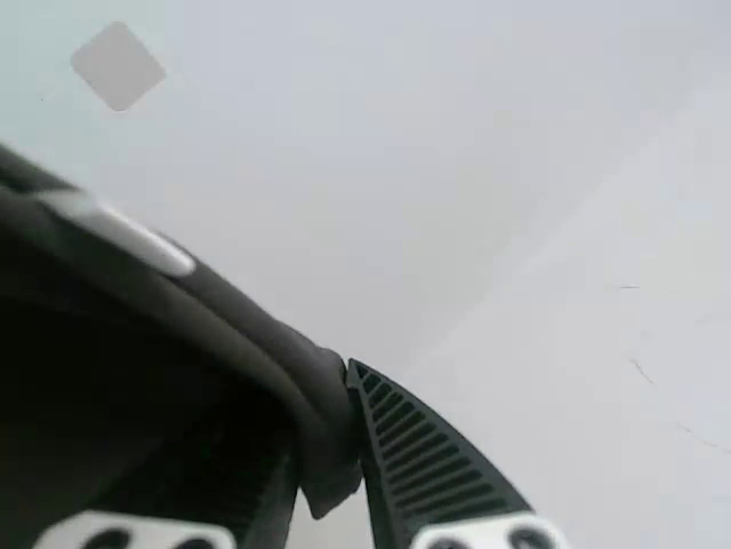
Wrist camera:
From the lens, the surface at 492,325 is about 45.4 cm away.
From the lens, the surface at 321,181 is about 41.1 cm away.
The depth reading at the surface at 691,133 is 43.7 cm.
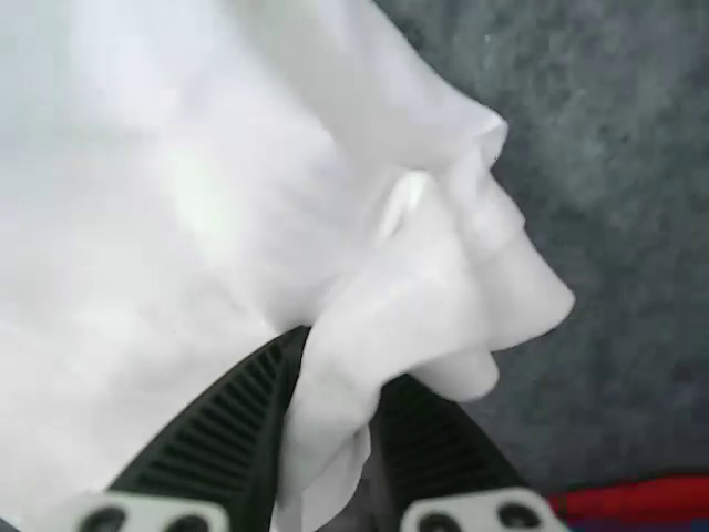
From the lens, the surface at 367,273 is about 12.2 cm away.
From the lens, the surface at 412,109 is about 10.7 cm away.
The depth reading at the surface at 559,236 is 12.6 cm.
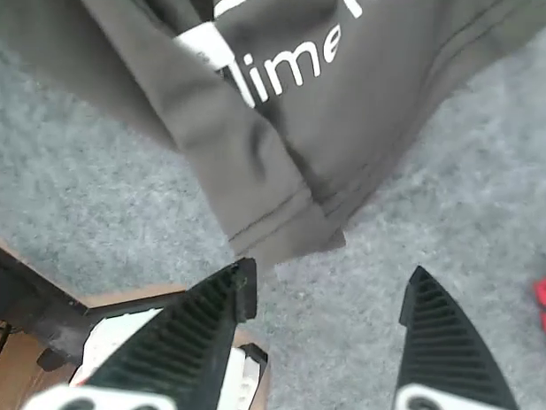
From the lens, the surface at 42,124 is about 18.8 cm away.
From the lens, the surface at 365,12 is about 15.7 cm away.
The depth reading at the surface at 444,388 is 7.8 cm.
